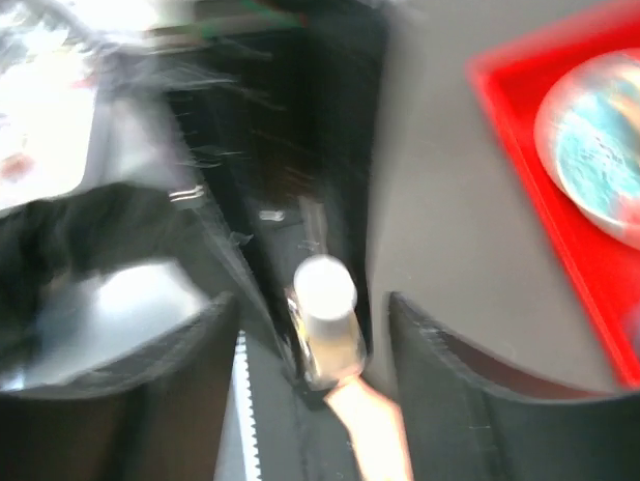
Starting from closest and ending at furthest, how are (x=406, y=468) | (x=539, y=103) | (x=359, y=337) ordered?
(x=359, y=337), (x=406, y=468), (x=539, y=103)

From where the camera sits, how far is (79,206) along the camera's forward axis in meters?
0.577

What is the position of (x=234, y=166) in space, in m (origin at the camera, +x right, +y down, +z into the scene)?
(-0.025, -0.022, 0.121)

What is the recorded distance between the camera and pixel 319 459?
450 mm

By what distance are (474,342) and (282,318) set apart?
365mm

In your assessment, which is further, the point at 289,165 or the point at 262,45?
the point at 289,165

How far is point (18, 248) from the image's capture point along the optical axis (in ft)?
1.895

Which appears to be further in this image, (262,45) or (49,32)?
(49,32)

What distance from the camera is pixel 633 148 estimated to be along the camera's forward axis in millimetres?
413

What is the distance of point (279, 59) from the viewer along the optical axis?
11.7 cm

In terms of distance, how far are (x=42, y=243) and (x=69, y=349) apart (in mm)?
162

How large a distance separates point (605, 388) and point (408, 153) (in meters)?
0.344

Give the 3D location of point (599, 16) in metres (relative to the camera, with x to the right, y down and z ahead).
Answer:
(0.365, -0.293, 0.525)

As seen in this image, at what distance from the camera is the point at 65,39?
2.376 ft

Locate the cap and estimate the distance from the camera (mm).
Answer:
(324,288), 138 mm

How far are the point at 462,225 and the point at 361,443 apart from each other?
0.897 ft

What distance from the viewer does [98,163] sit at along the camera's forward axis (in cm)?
68.4

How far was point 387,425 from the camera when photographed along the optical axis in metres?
0.413
